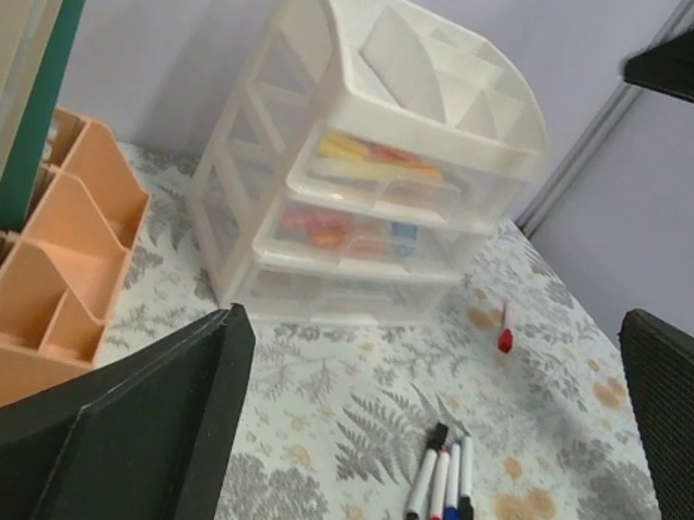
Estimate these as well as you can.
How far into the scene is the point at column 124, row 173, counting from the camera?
55.7 centimeters
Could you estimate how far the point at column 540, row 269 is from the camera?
94.2 centimeters
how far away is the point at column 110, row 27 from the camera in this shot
60.8 centimeters
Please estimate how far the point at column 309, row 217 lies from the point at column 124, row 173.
16.1 centimeters
